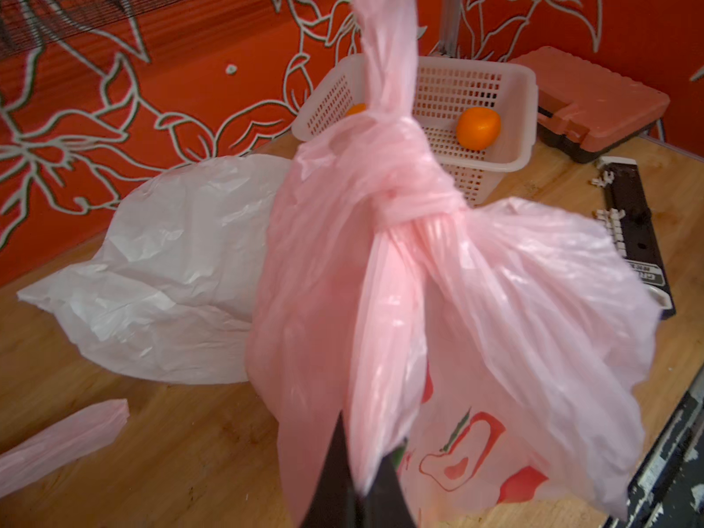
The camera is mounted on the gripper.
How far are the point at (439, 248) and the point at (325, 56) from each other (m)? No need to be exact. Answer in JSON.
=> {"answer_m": 0.67}
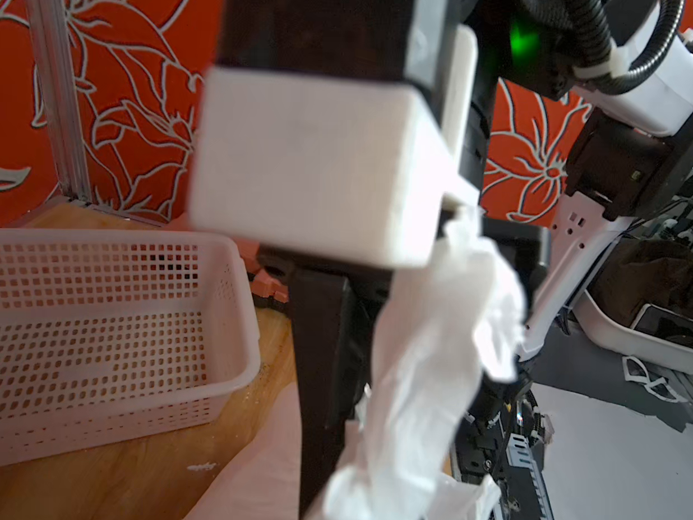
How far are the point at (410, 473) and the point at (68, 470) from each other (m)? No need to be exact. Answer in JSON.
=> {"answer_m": 0.47}
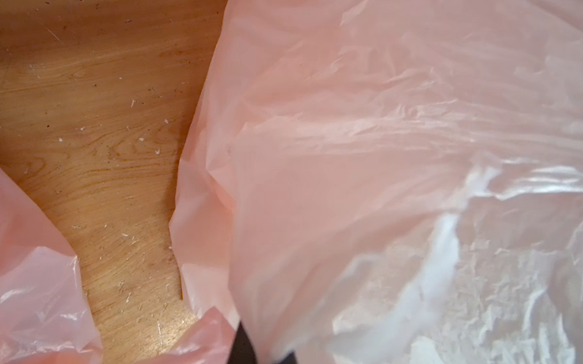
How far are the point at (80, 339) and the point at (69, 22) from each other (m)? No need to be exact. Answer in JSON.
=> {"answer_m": 0.24}
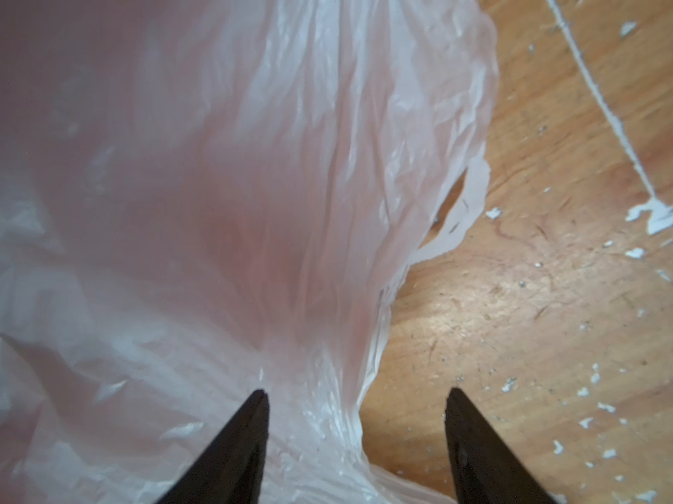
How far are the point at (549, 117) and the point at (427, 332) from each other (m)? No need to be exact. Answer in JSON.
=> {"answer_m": 0.09}
